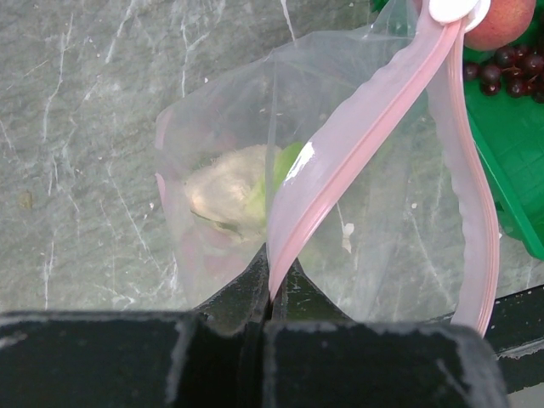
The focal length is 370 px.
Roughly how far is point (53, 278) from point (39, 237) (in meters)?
0.046

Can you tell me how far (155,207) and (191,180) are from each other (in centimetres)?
5.2

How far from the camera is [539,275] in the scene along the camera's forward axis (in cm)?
41.0

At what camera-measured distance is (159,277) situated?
0.404m

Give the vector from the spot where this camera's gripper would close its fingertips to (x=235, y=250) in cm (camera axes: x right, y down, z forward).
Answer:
(-4.1, 3.0, 24.0)

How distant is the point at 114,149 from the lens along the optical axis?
0.393 meters

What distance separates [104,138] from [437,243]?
0.379 metres

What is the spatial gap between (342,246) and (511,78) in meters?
0.250

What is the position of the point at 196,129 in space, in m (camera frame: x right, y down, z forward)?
(-0.078, -0.077, 0.388)

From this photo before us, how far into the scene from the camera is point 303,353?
3.2 centimetres

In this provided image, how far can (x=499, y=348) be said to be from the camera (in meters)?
0.414

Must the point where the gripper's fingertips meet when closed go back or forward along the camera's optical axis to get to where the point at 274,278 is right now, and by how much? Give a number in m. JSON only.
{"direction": "back", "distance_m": 0.048}

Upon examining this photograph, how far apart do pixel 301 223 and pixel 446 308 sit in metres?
0.382

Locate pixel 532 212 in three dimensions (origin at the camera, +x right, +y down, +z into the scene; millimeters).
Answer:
(300, 10, 400)

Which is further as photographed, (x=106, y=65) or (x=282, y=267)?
(x=106, y=65)

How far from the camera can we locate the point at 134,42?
0.385m

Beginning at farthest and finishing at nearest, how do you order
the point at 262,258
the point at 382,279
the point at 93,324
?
1. the point at 382,279
2. the point at 262,258
3. the point at 93,324

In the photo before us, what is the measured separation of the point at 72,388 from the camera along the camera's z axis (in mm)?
31

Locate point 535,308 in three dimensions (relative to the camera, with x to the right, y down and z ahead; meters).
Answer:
(0.313, 0.124, 0.411)

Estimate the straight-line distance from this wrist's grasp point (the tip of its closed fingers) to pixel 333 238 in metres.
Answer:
0.263

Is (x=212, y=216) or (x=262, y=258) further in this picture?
(x=212, y=216)

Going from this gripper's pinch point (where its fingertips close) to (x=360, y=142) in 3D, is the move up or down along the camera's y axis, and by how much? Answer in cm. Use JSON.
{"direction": "up", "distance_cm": 3.5}

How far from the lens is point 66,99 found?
0.388 meters

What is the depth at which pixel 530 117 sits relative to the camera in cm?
39.4

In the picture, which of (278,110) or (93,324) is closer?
(93,324)

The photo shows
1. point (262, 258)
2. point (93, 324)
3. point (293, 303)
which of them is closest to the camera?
point (93, 324)

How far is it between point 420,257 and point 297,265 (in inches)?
13.21
